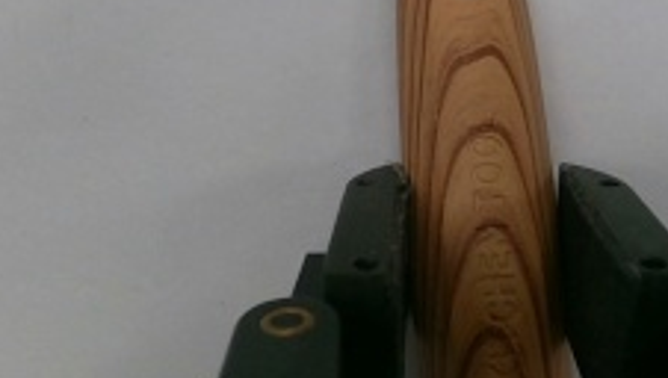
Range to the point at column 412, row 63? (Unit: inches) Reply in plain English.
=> The distance between the lens and the point at column 412, row 63 is 3.6in.
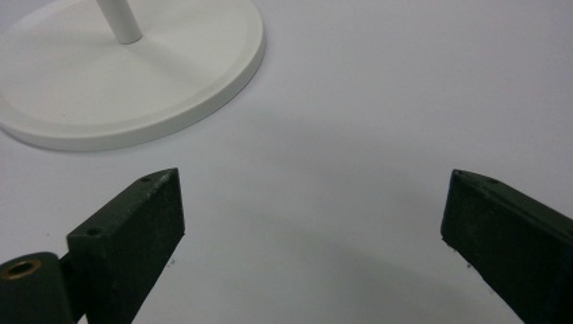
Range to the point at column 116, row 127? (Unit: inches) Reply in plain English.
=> The distance between the lens and the point at column 116, row 127 is 6.4in.
